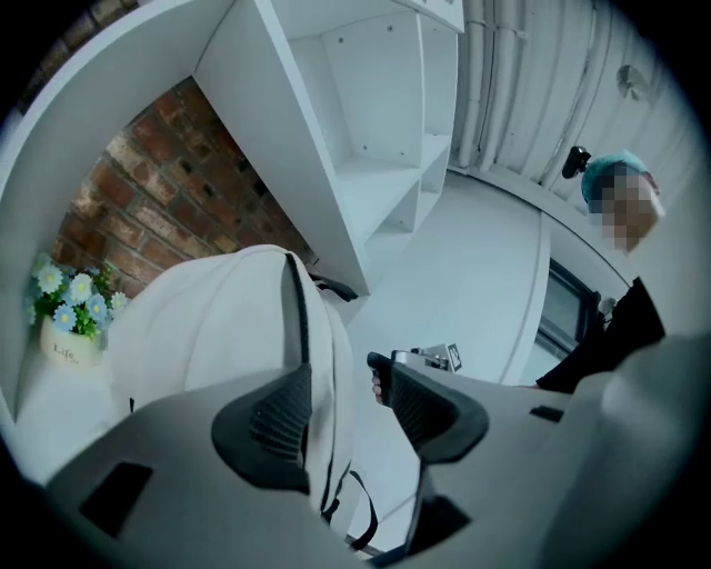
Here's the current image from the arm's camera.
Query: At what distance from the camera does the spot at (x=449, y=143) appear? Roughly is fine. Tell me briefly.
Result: It's about 492 millimeters away.
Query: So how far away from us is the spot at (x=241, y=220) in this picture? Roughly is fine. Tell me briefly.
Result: It's about 388 millimeters away.
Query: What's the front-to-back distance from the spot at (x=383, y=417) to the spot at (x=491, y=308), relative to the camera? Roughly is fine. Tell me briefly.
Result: 194 millimeters.
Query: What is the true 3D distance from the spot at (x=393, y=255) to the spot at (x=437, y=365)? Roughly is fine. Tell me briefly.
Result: I get 453 millimeters.
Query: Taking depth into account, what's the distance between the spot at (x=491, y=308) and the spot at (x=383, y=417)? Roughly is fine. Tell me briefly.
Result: I get 775 millimeters.
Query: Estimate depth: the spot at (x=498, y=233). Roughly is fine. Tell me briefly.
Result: The camera is 925 millimeters from the spot at (x=498, y=233).
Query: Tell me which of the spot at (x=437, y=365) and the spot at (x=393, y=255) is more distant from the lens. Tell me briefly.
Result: The spot at (x=393, y=255) is further.
